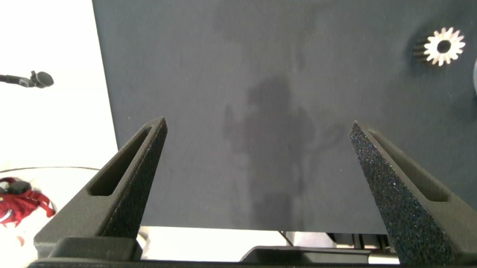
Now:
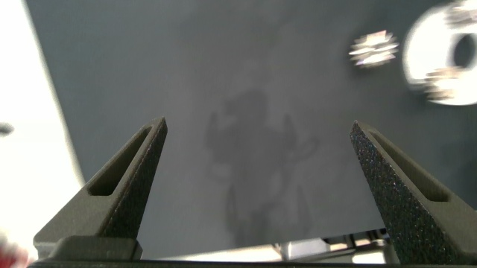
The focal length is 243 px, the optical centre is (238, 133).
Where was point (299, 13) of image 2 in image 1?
out of view
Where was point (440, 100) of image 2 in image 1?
out of view
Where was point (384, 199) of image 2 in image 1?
on the gripper
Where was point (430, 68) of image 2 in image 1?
out of view
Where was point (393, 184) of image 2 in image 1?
on the gripper
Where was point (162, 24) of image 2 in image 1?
out of view
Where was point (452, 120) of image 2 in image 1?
out of view
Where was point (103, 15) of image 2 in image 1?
out of view
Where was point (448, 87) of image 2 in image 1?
out of view
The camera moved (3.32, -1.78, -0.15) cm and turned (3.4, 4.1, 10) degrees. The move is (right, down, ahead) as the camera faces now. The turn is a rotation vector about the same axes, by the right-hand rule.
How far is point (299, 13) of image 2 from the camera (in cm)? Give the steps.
In image 1: out of view, so can't triangulate
Depth ~ 32.6 cm
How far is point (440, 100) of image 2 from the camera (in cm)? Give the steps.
In image 1: out of view, so can't triangulate
Depth ~ 33.4 cm
